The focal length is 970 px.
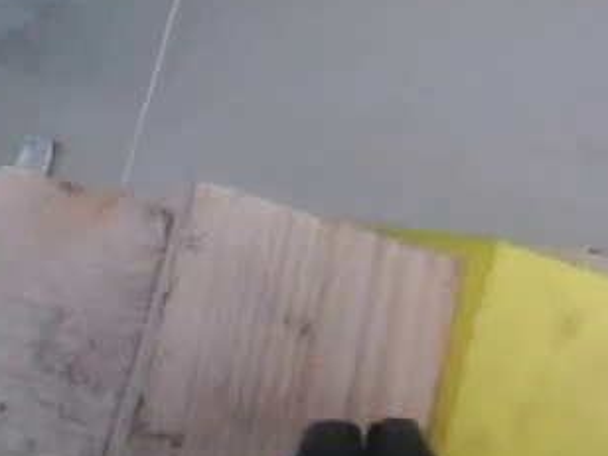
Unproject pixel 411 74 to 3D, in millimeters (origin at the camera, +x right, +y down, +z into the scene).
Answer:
(54, -77, 481)

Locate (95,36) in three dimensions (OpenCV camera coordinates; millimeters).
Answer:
(-241, -223, 1146)

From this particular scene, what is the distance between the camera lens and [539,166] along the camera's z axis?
374mm

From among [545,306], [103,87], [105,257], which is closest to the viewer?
[105,257]

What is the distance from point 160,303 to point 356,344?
0.103 feet

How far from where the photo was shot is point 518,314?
6.20 inches

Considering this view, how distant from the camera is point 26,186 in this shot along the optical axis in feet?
0.441

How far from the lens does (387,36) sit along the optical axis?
51.2 cm

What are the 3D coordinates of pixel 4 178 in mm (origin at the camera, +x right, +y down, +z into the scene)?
(-40, -7, 133)

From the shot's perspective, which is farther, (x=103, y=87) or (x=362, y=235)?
(x=103, y=87)

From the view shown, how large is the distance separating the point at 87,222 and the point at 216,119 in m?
0.577

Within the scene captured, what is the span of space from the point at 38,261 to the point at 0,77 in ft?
5.479

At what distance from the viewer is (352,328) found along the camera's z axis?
150 mm

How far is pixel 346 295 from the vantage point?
0.149 meters

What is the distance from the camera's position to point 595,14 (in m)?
0.370

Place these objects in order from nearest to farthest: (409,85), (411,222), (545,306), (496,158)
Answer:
(545,306)
(496,158)
(411,222)
(409,85)

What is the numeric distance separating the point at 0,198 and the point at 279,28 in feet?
1.756

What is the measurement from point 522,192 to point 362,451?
0.938ft

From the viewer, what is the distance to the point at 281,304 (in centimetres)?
14.5

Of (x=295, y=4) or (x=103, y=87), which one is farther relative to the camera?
(x=103, y=87)

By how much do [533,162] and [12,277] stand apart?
27.8 centimetres

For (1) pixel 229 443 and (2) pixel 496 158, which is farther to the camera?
(2) pixel 496 158

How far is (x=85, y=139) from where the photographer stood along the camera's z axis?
1.039 m
